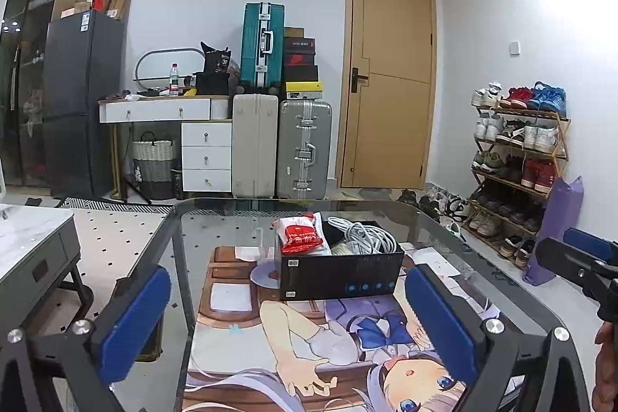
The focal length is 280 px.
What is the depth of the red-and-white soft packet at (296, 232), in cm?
40.1
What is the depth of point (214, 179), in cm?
185.9
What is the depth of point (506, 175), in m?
1.29
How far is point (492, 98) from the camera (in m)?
1.34
